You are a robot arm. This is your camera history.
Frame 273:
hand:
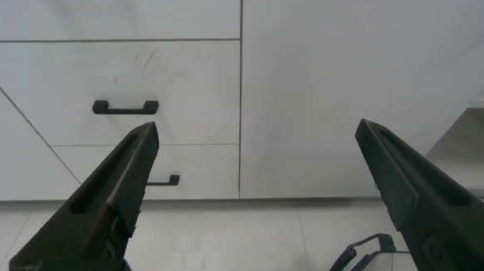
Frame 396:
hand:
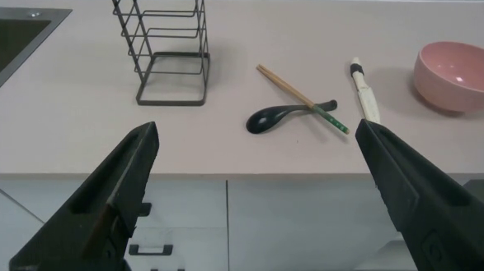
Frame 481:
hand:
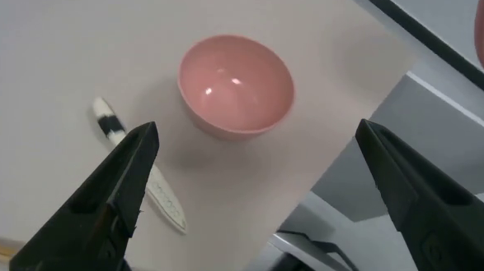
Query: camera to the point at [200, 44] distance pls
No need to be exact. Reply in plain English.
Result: The point at [200, 44] appears at a camera distance of 341 mm.
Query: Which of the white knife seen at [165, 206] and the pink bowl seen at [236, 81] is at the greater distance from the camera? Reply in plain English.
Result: Between the white knife seen at [165, 206] and the pink bowl seen at [236, 81], the one lying at greater depth is the pink bowl.
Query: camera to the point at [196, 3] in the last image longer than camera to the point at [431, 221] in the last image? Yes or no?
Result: yes
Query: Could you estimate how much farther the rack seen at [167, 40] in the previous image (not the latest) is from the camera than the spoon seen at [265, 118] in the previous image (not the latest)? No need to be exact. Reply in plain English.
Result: The difference in camera distance, the rack seen at [167, 40] in the previous image (not the latest) minus the spoon seen at [265, 118] in the previous image (not the latest), is 177 mm.
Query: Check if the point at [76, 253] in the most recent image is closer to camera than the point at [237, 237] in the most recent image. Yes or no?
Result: yes
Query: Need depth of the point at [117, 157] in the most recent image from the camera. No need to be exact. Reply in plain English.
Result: From where the picture was taken, the point at [117, 157] in the most recent image is about 96 mm away.
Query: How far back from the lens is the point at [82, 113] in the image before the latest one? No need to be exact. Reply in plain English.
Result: In camera coordinates, the point at [82, 113] in the image before the latest one has a depth of 426 mm.
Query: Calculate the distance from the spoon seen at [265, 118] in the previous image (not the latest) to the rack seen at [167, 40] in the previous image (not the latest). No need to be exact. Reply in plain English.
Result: The real-world distance between the spoon seen at [265, 118] in the previous image (not the latest) and the rack seen at [167, 40] in the previous image (not the latest) is approximately 320 mm.
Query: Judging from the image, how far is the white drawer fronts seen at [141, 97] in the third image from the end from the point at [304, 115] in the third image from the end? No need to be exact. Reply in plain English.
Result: The real-world distance between the white drawer fronts seen at [141, 97] in the third image from the end and the point at [304, 115] in the third image from the end is approximately 270 mm.
